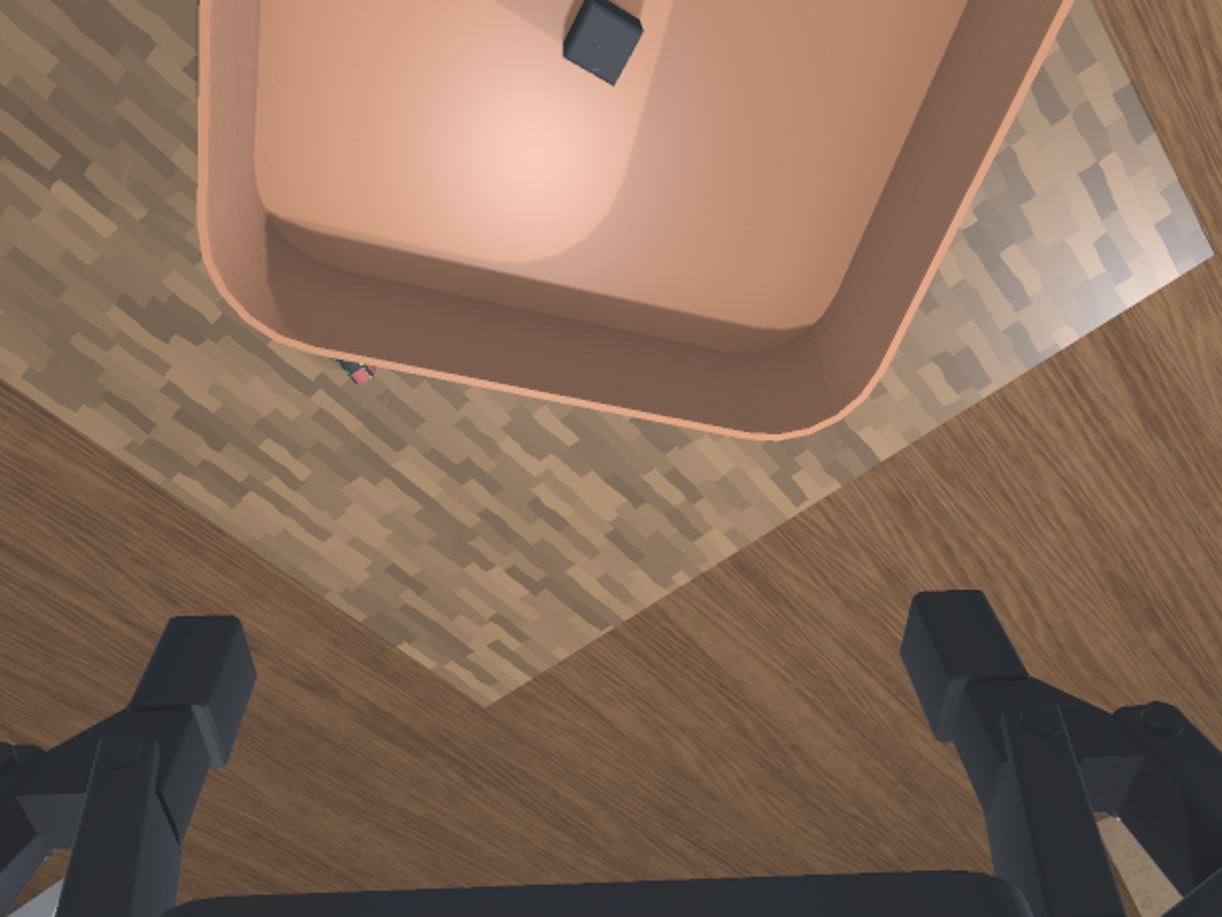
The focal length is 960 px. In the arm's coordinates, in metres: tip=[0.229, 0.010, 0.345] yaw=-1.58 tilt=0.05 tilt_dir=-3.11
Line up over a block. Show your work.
Block: at (602, 39)
Spot straight below the gripper: (557, 39)
Offset right in the picture ≈ 0.020 m
Offset up in the picture ≈ 0.005 m
Picture right, in the arm's axes = (cos(yaw), sin(yaw)) = (cos(-1.58), sin(-1.58)) = (-0.009, -1.000)
Picture up, in the arm's axes = (-sin(yaw), cos(yaw)) = (1.000, -0.009)
Move = offset right × picture right + offset up × picture up = 0.020 × (-0.009, -1.000) + 0.005 × (1.000, -0.009) = (0.005, -0.020) m
New position = tip + move = (0.229, 0.010) + (0.005, -0.020) = (0.234, -0.010) m
Distance to move = √(0.005² + (-0.020)²) = 0.021 m
Lined up before moving (within 0.02 m)? 0.021 ≥ 0.02, so no
